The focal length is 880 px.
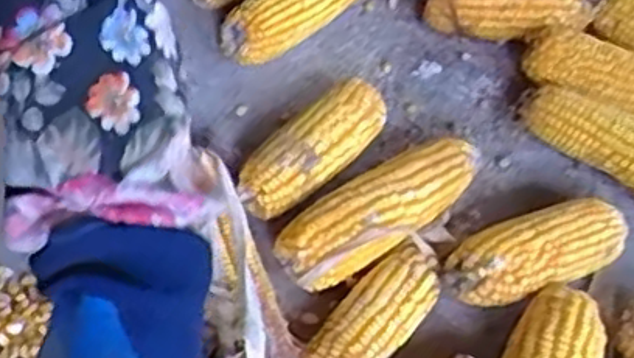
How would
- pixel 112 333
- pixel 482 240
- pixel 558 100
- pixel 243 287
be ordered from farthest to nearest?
pixel 558 100, pixel 482 240, pixel 243 287, pixel 112 333

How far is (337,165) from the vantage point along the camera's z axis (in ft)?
2.25

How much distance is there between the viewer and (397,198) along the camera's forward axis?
65.4 centimetres

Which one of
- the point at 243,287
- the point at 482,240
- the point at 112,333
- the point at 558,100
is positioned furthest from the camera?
the point at 558,100

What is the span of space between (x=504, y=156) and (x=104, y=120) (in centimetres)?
49.2

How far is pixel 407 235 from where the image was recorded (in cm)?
65.5

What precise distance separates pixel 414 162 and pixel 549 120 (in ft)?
0.42

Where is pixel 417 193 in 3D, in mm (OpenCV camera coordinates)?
(71, 10, 661)

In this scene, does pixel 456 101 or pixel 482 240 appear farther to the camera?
pixel 456 101

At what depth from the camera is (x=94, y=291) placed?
318 millimetres

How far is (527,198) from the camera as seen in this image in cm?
71.9

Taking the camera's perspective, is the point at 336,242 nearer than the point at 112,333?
No

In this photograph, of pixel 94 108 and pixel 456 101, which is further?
pixel 456 101

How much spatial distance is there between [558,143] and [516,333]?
0.608 ft

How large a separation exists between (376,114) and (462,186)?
0.277ft

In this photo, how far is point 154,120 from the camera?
1.105ft

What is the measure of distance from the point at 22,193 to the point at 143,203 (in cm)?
5.0

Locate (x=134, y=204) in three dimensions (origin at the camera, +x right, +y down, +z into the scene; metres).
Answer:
(-0.067, 0.010, 0.318)

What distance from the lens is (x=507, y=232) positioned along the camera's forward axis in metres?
0.66

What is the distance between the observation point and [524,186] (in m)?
0.75

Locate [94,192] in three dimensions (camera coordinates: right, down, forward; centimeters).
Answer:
(-8.1, 0.5, 31.4)

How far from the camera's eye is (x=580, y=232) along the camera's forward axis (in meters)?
0.66

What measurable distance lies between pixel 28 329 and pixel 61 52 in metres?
0.35
